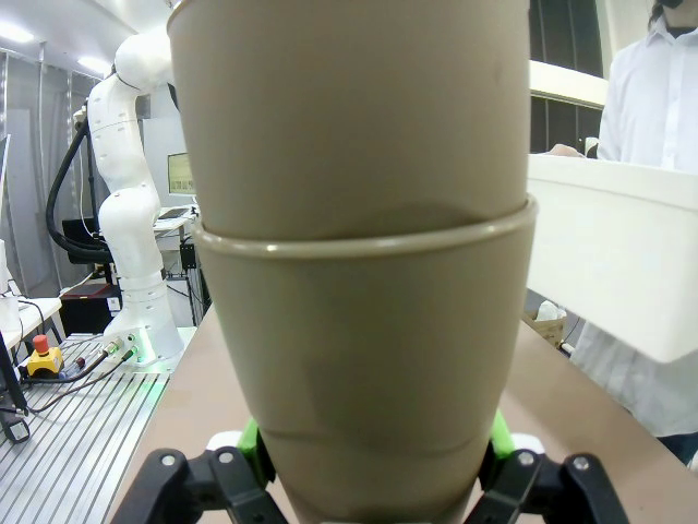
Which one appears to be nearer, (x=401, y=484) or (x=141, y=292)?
(x=401, y=484)

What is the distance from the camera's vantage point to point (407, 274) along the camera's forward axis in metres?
0.06

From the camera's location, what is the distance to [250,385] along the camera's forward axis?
0.08 metres

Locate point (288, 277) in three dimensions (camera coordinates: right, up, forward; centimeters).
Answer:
(-0.9, 0.0, 5.8)

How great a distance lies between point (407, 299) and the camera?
58 millimetres

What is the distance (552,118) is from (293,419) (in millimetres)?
7281

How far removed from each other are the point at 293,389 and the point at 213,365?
55.0 centimetres

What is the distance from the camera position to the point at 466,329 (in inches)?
2.47

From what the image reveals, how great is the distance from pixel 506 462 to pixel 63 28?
4.47m

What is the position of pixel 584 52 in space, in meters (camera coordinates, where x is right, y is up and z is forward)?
(3.750, 3.551, 4.688)

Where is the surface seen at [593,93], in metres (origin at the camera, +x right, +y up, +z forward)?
(4.089, 3.045, 5.098)

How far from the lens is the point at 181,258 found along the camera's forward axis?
2.27 m

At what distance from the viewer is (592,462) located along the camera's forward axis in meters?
0.08

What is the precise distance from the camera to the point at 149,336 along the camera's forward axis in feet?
2.63

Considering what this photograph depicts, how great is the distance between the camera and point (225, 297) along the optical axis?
67 mm

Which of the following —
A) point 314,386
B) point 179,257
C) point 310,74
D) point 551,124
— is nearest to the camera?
point 310,74

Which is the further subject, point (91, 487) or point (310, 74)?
point (91, 487)

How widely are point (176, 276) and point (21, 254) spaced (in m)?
2.19

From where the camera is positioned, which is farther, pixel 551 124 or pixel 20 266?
pixel 551 124

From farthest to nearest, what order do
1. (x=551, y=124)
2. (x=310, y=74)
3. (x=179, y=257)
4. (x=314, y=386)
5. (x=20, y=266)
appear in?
(x=551, y=124)
(x=20, y=266)
(x=179, y=257)
(x=314, y=386)
(x=310, y=74)

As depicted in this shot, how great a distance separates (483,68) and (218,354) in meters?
0.62

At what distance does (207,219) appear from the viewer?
0.06 metres

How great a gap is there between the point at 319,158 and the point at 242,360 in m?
0.04
